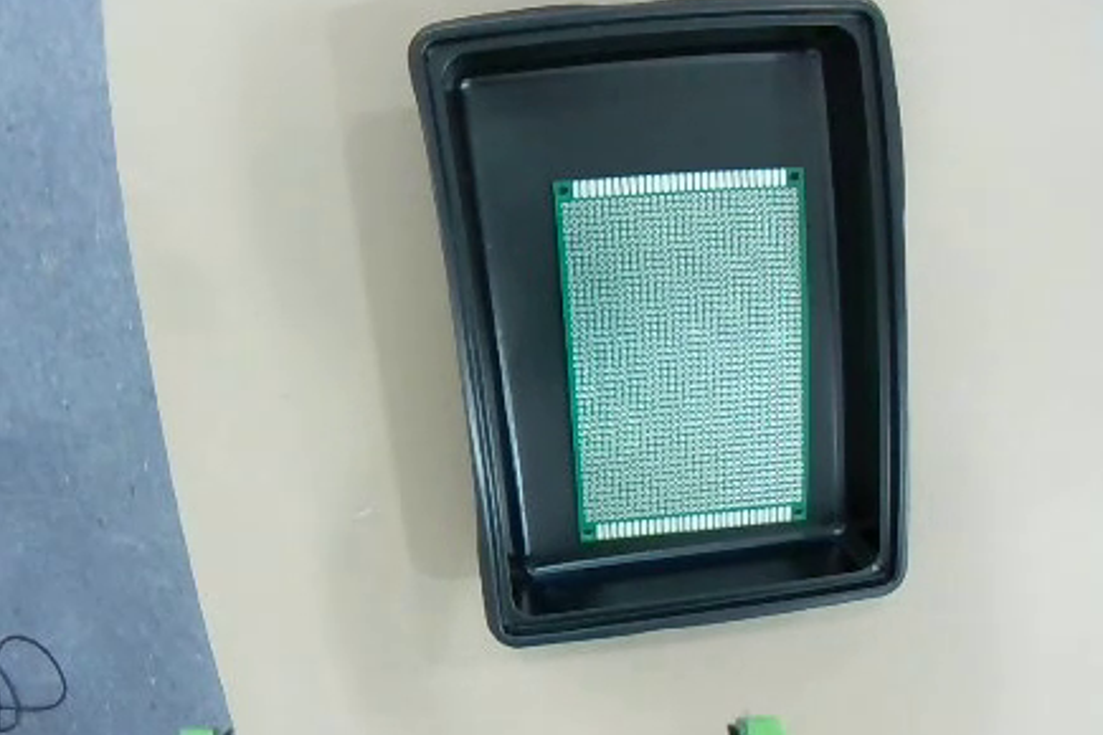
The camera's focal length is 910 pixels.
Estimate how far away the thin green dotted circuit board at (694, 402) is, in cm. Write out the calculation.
True size ≈ 12.0 cm
Edge pixels: (677, 172), (704, 531)
Apparent size = √((704 − 677)² + (531 − 172)²) = 360 px
Distance from the camera = focal length × true size / apparent size = 910 × 12.0 / 360 = 30.3 cm
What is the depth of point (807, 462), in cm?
29.8
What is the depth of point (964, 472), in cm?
30.2
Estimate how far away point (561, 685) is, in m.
0.33
